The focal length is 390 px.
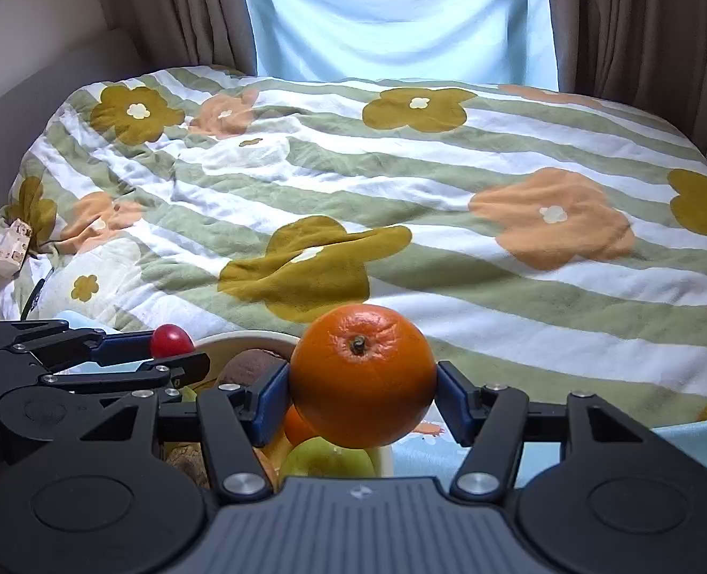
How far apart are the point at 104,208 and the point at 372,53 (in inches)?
40.33

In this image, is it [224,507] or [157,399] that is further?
[157,399]

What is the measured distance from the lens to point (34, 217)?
2.646 ft

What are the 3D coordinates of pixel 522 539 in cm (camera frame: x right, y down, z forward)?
(2.4, 3.6, 4.5)

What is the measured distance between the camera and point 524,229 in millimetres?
583

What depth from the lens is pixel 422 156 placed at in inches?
30.05

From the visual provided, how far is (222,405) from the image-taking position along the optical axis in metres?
0.089

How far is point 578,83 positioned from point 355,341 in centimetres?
130.3

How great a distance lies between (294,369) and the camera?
0.128 metres

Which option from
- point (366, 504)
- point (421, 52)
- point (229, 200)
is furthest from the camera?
point (421, 52)

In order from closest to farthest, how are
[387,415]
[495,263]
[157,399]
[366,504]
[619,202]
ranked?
[366,504]
[157,399]
[387,415]
[495,263]
[619,202]

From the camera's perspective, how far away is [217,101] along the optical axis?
1128 mm

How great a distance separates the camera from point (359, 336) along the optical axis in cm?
12.5

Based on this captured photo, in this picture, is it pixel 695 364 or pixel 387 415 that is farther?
pixel 695 364

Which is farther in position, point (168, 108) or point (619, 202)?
point (168, 108)

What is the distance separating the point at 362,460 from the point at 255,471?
122 millimetres

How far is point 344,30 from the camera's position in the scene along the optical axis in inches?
47.81

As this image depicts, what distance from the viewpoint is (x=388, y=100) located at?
3.039 ft

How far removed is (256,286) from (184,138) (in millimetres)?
696

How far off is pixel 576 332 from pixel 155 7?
5.512 ft

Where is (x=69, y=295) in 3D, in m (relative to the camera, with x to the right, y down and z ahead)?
(-0.566, 0.022, 0.645)

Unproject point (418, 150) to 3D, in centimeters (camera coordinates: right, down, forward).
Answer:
(13.3, -27.9, 77.5)

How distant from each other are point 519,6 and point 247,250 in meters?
1.144
